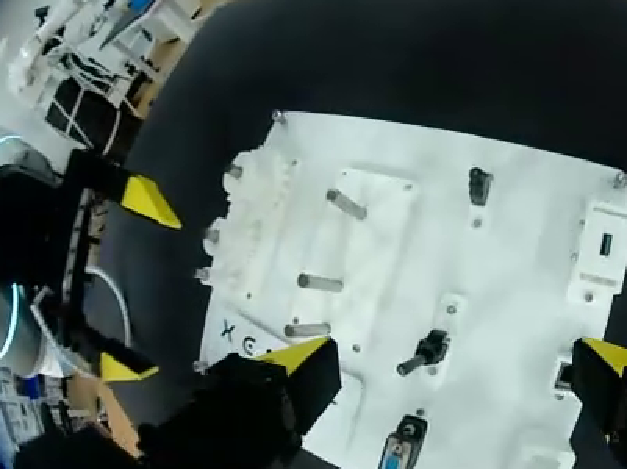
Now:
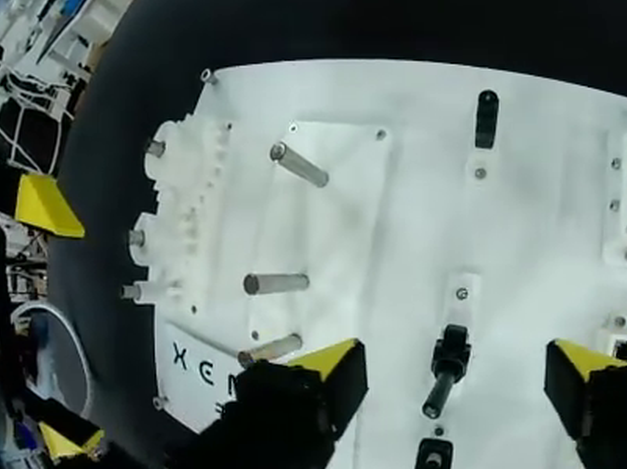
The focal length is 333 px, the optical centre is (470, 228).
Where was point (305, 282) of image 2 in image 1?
[340, 286]
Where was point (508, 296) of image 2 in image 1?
[487, 316]
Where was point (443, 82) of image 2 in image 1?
[460, 149]
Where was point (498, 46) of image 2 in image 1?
[507, 120]
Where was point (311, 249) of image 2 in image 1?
[348, 263]
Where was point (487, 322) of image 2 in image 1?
[467, 333]
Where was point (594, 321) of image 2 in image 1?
[553, 345]
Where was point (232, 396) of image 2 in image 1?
hidden
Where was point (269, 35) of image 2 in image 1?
[330, 88]
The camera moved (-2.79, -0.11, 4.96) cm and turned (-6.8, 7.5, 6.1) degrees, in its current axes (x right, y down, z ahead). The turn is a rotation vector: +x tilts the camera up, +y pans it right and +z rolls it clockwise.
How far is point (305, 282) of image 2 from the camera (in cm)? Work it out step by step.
In image 1: (340, 286)
Lens distortion: too large to triangulate
Estimated depth ≈ 13.6 cm
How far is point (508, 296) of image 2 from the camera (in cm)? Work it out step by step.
In image 1: (487, 316)
Lens distortion: small
Corrected for the turn = (487, 316) rotated by (6.8, -7.5, -6.1) degrees = (450, 275)
Parallax in x = 450 − 508 = -58 px
Pixels from centre = 450 − 470 = -20 px
Depth = (focal length × move right − pixels from centre × move ahead) / parallax = (333 × (-2.79) − (-20) × 4.96) / (-58) = (-929.07 − (-99.2)) / (-58) = -829.87 / (-58) = 14.3 cm
